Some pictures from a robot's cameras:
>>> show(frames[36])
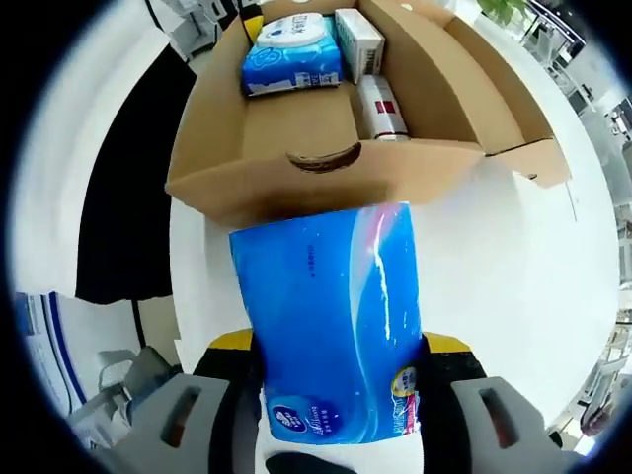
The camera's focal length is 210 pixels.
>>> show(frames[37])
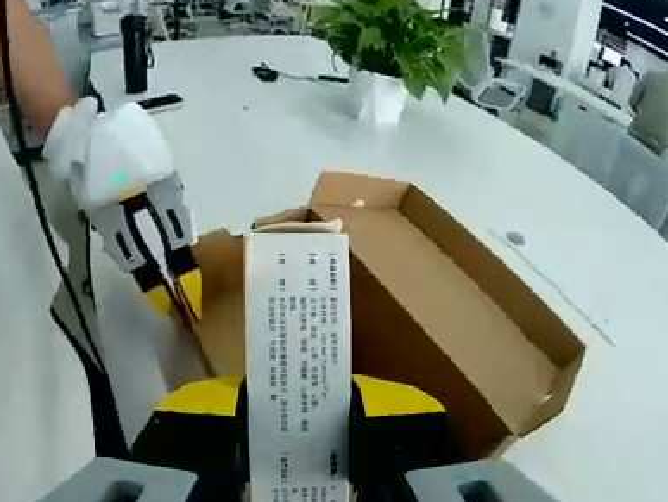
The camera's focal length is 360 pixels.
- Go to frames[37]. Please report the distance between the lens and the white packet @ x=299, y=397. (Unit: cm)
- 9 cm
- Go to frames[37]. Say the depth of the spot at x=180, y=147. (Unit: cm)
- 61 cm
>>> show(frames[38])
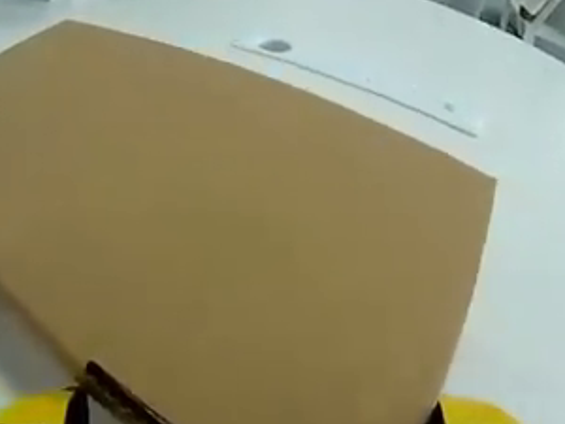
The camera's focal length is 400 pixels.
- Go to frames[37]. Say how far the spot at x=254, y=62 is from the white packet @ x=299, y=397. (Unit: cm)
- 128 cm
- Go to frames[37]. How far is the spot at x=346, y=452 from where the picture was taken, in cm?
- 9 cm
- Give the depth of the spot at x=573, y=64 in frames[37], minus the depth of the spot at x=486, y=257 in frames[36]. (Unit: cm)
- 362 cm
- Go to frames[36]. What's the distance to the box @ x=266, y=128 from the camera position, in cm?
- 17 cm
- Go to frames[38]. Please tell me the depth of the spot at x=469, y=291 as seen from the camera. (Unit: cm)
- 12 cm
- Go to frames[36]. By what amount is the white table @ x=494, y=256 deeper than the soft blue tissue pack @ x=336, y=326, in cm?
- 8 cm
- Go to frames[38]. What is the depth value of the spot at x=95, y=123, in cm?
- 15 cm
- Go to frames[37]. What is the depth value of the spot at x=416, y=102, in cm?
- 104 cm
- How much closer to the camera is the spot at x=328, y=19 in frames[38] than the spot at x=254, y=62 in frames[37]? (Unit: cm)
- 58 cm
